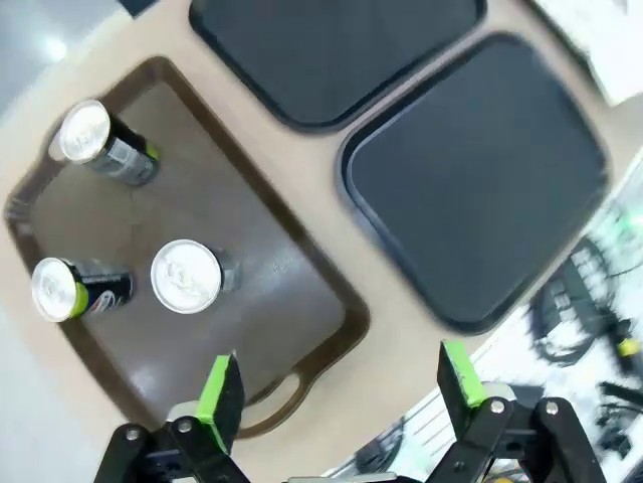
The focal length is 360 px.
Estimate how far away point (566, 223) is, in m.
0.41
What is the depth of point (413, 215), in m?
0.38
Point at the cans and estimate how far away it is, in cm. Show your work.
Pixel: (189, 277)
Opposite edges: (187, 239), (187, 313)
Size in pixels = 313 - 239 = 74 px
Actual size ~ 5.2 cm
Distance = focal length * actual size / size in pixels = 360 * 5.2 / 74 = 25.3 cm
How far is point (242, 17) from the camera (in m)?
0.36
